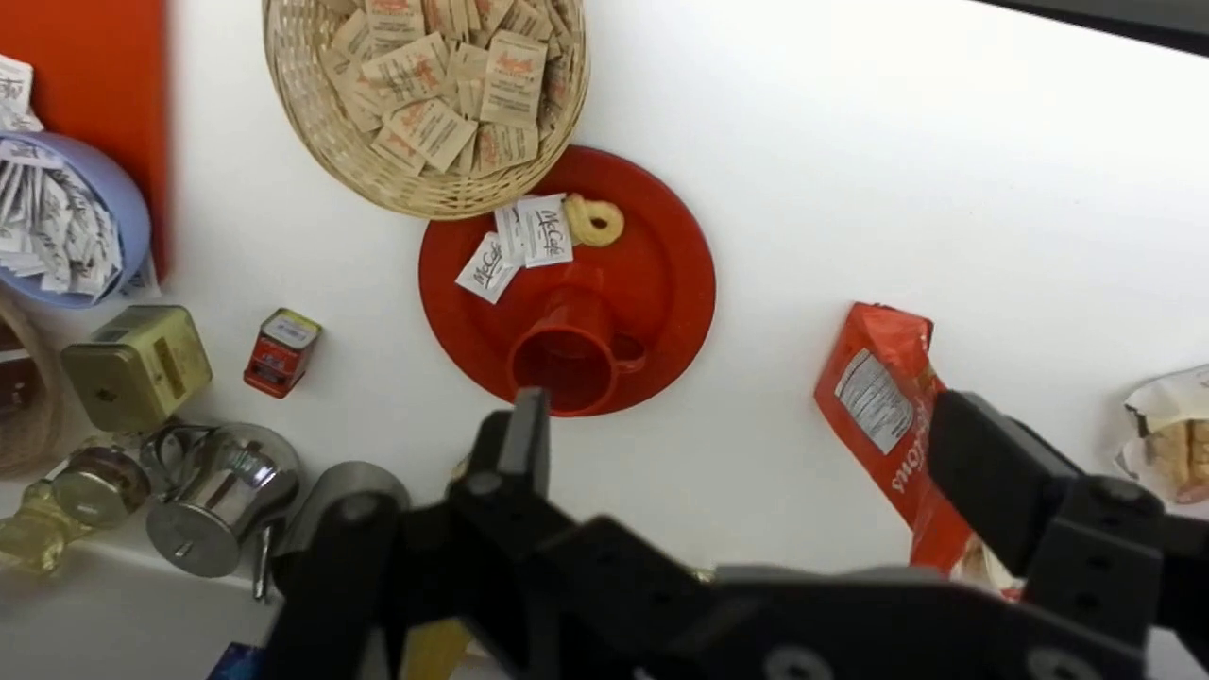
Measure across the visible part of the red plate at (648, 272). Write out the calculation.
Real size ≈ 26.5 cm
Edge pixels: (452, 359), (698, 225)
Size in pixels = √((698 - 452)² + (359 - 225)²) = 280 px
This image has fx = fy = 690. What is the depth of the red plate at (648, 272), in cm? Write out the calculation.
Distance from the camera = focal length × real size / size in pixels = 690 × 26.5 / 280 = 65.3 cm
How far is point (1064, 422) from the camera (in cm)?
64.5
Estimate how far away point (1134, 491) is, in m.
0.116
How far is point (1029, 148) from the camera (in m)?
0.531
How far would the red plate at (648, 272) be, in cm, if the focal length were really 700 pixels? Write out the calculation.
Distance from the camera = focal length × real size / size in pixels = 700 × 26.5 / 280 = 66.2 cm
